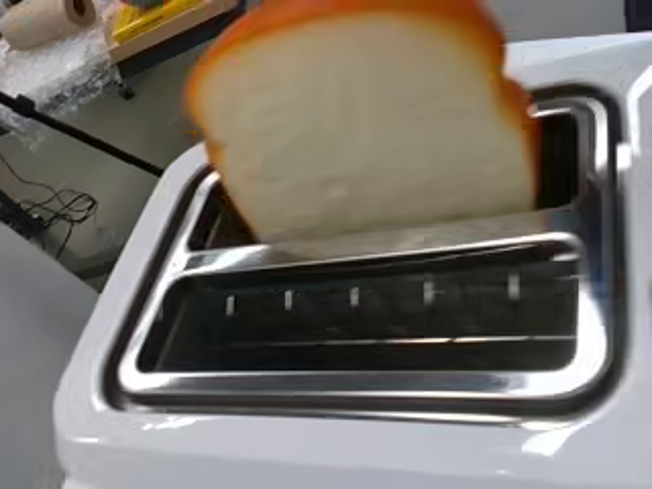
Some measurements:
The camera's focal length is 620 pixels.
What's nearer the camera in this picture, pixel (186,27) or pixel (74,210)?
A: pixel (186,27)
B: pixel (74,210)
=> A
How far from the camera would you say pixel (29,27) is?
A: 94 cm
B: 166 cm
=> A
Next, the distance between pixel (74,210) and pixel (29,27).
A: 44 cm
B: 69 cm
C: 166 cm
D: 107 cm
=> B
